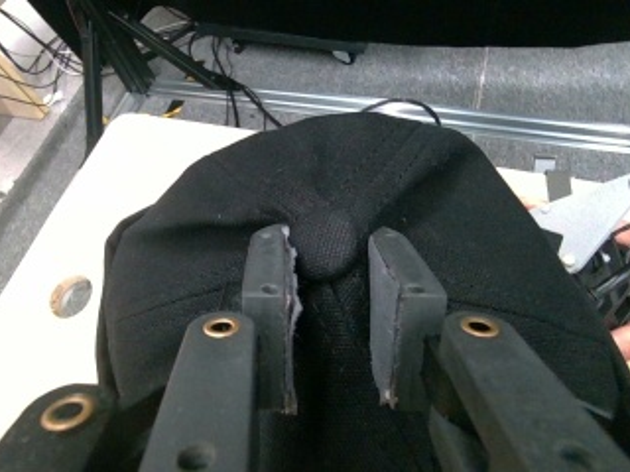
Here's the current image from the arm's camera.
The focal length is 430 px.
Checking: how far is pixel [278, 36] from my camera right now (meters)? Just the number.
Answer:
1.37
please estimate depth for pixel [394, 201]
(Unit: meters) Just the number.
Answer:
0.12
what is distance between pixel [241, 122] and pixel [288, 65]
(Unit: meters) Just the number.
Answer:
0.27
